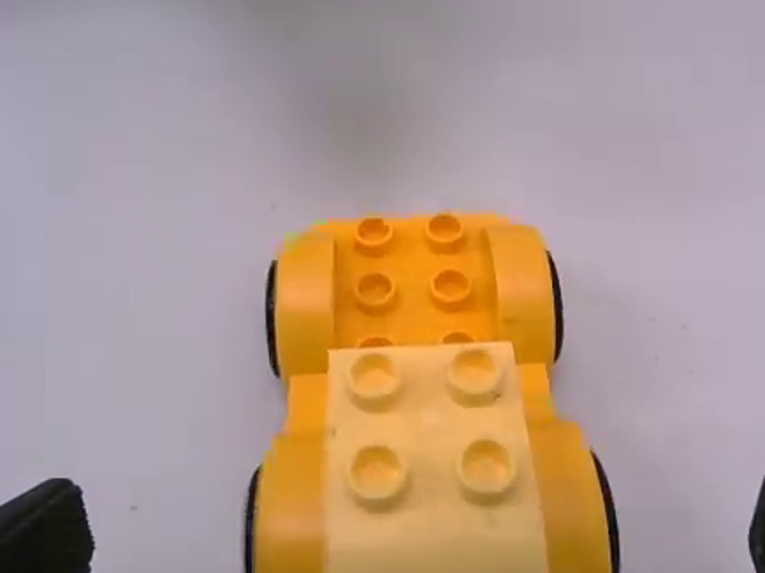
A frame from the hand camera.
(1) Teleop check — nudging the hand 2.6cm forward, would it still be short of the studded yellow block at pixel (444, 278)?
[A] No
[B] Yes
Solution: B
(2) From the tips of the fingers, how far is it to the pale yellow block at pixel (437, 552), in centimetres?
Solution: 0.8cm
